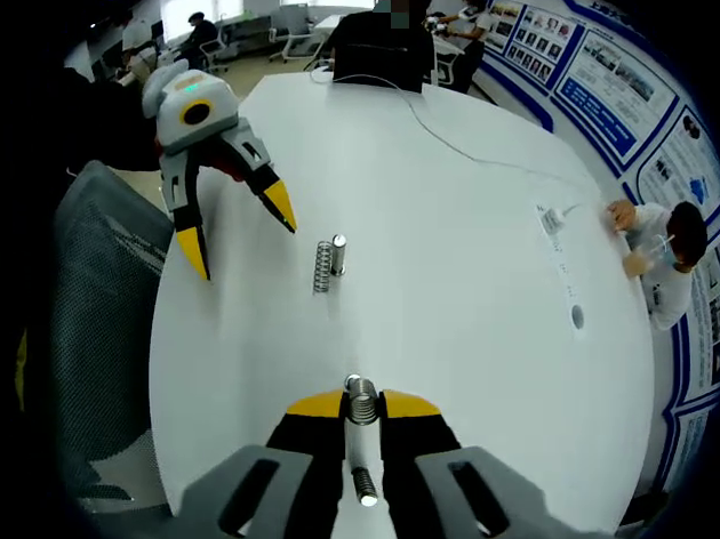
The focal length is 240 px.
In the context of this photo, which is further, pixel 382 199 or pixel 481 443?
pixel 382 199

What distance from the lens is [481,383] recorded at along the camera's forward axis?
8.41 inches

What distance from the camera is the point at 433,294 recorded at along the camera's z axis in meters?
0.25

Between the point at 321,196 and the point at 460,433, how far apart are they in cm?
31.4

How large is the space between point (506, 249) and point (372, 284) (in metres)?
0.20

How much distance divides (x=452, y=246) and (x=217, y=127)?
11.28 inches

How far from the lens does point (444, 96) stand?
0.50 m

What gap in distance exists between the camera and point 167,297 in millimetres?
211

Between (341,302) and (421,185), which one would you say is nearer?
(341,302)

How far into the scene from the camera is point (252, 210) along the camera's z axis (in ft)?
0.89

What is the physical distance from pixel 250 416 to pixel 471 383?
0.22 m

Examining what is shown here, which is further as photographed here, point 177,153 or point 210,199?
point 210,199

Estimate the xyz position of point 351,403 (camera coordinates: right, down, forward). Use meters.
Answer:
(-0.004, 0.065, 0.105)

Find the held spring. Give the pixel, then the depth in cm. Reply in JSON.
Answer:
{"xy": [360, 396], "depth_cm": 10.7}

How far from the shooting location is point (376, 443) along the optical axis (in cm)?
18.0

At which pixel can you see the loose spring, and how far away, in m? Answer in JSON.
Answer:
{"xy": [324, 267], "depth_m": 0.243}

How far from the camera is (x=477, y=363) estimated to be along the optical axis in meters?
0.22

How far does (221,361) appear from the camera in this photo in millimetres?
194

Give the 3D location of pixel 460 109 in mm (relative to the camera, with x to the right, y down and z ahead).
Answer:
(252, -415, 480)
